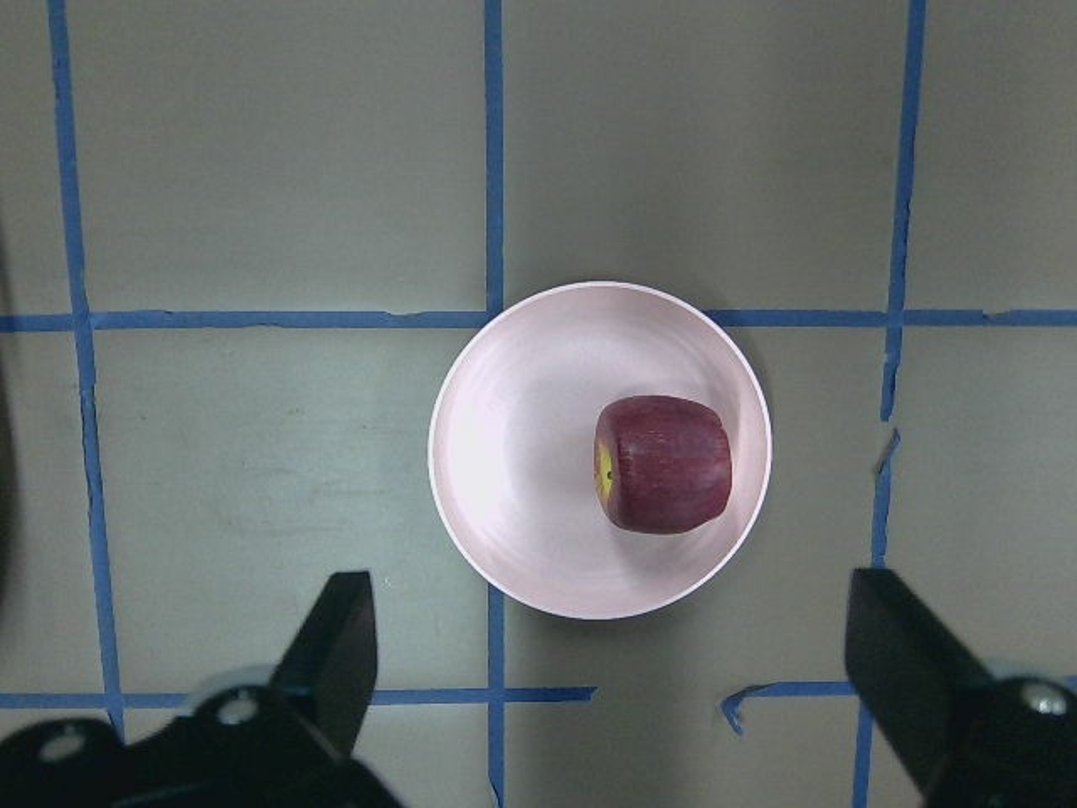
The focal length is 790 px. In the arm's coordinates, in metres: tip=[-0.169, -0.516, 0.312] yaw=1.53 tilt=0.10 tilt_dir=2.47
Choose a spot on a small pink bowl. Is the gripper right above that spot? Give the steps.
Small pink bowl: at (525, 394)
Spot straight below the gripper: (555, 400)
Error right in the image ~ -0.017 m
Error up in the image ~ 0.004 m
Image right, in the arm's axes = (cos(yaw), sin(yaw)) = (cos(1.53), sin(1.53)) = (0.041, 0.999)
Image up, in the arm's axes = (-sin(yaw), cos(yaw)) = (-0.999, 0.041)
Move = error right * image right + error up * image up = -0.017 * (0.041, 0.999) + 0.004 * (-0.999, 0.041) = (-0.005, -0.017) m
Goal = tip + move = (-0.169, -0.516) + (-0.005, -0.017) = (-0.174, -0.533) m
Distance to move = sqrt((-0.005)**2 + (-0.017)**2) = 0.018 m
Lined up (within 0.02 m)? 0.018 < 0.02, so yes
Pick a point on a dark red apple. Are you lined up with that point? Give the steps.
Dark red apple: at (663, 463)
Spot straight below the gripper: (555, 400)
Error right in the image ~ 0.052 m
Error up in the image ~ -0.023 m
Image right, in the arm's axes = (cos(yaw), sin(yaw)) = (cos(1.53), sin(1.53)) = (0.041, 0.999)
Image up, in the arm's axes = (-sin(yaw), cos(yaw)) = (-0.999, 0.041)
Move = error right * image right + error up * image up = 0.052 * (0.041, 0.999) + (-0.023) * (-0.999, 0.041) = (0.025, 0.051) m
Goal = tip + move = (-0.169, -0.516) + (0.025, 0.051) = (-0.144, -0.465) m
Distance to move = sqrt(0.025**2 + 0.051**2) = 0.057 m
Lined up (within 0.02 m)? 0.057 >= 0.02, so no
